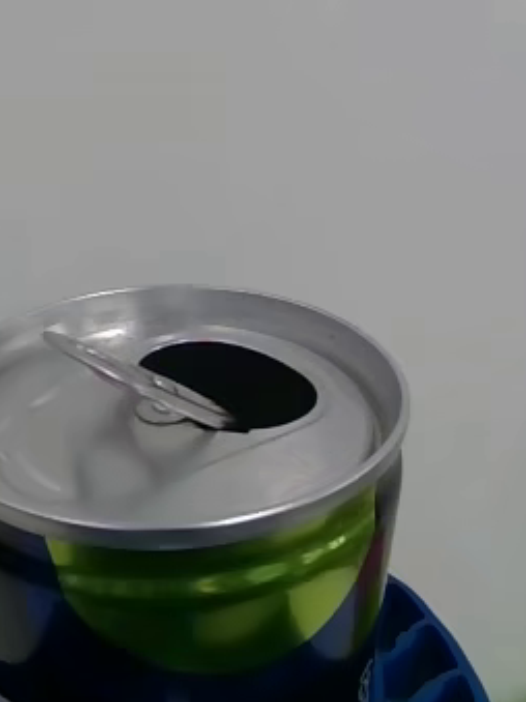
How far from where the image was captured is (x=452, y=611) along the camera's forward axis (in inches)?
12.73

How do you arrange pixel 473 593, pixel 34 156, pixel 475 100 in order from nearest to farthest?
1. pixel 34 156
2. pixel 475 100
3. pixel 473 593

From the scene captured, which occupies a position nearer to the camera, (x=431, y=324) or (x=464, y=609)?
(x=431, y=324)

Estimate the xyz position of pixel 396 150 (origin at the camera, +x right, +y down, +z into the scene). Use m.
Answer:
(0.040, -0.061, 0.250)

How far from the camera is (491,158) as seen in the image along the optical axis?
0.856 ft

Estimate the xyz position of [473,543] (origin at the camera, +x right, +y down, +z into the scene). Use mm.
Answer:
(78, 72, 314)

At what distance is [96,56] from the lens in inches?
8.40

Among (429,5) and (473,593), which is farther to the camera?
(473,593)

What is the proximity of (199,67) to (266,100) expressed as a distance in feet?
0.071

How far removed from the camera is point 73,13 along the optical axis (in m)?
0.208

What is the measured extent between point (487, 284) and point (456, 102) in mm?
61

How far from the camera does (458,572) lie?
318 millimetres

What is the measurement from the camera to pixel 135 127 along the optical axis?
0.730 ft

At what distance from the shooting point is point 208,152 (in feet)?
0.758

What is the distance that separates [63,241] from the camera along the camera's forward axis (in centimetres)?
22.6

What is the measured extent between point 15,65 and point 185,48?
0.047 meters
